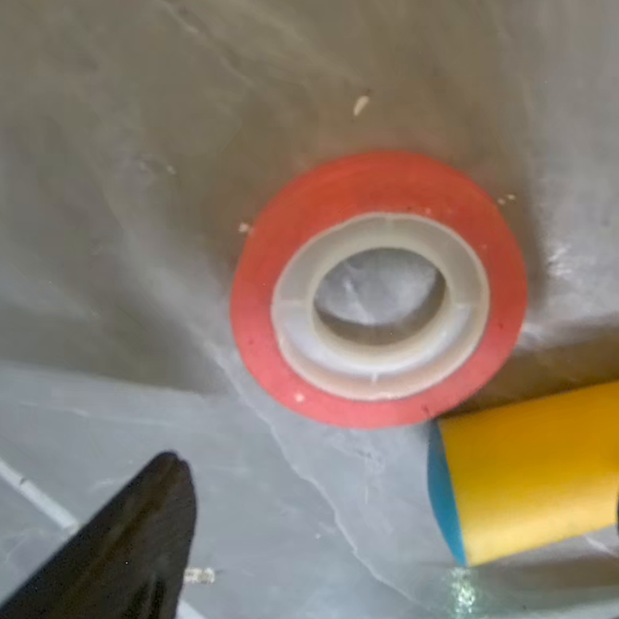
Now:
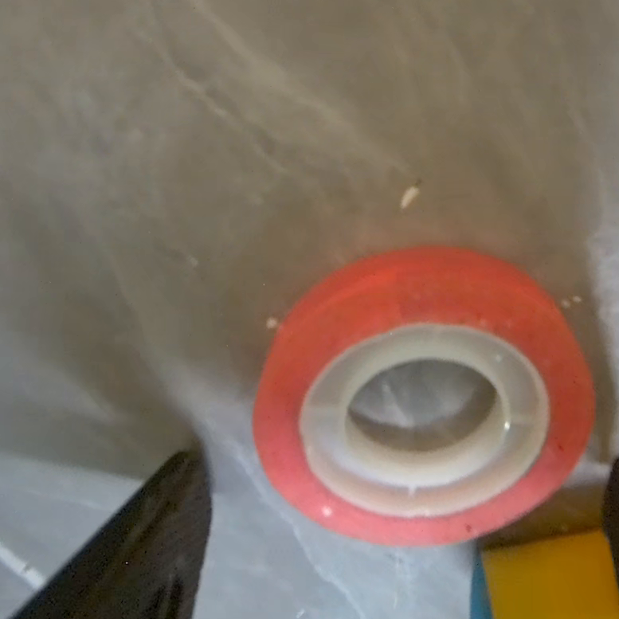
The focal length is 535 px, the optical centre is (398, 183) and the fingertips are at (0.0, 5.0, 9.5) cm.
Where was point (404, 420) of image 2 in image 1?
[365, 318]
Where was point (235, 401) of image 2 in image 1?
[213, 304]
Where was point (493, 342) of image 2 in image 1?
[439, 230]
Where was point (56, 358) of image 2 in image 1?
[46, 269]
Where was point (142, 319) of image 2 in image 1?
[125, 227]
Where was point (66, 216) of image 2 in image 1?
[54, 131]
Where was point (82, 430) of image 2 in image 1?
[73, 338]
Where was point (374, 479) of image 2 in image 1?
[340, 367]
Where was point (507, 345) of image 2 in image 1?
[450, 232]
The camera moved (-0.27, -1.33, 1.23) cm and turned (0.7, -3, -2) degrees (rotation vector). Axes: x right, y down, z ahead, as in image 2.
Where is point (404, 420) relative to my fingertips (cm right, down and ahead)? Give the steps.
Match in image 1: (365, 318)
Lens distortion: small
Corrected for the turn = (365, 318) rotated by (-0.7, 3, 2) degrees = (388, 324)
Disparity in y = 324 - 420 = -96 px
Pixels from centre = 324 - 183 = 141 px
Depth = (focal length × move down - pixels from centre × move ahead) / disparity = (535 × (-1.33) - 141 × 1.23) / (-96) = (-711.55 - 173.43) / (-96) = -884.98 / (-96) = 9.2 cm
Right of the camera ≈ 0.1 cm
Down from the camera ≈ 3.8 cm
Offset = (right, down, depth) - fingertips = (0.1, 3.8, 9.2) - (0.0, 5.0, 9.5) = (0.1, -1.2, -0.3) cm
Between the fingers? maybe
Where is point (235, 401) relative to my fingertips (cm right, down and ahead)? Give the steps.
Match in image 1: (213, 304)
Lens distortion: small
Corrected for the turn = (213, 304) rotated by (-0.7, 3, 2) degrees = (239, 303)
Disparity in y = 303 - 401 = -98 px
Pixels from centre = 303 - 183 = 120 px
Depth = (focal length × move down - pixels from centre × move ahead) / disparity = (535 × (-1.33) - 120 × 1.23) / (-98) = (-711.55 - 147.6) / (-98) = -859.15 / (-98) = 8.8 cm
Right of the camera ≈ -2.7 cm
Down from the camera ≈ 3.4 cm
Offset = (right, down, depth) - fingertips = (-2.7, 3.4, 8.8) - (0.0, 5.0, 9.5) = (-2.7, -1.6, -0.7) cm
Between the fingers? no
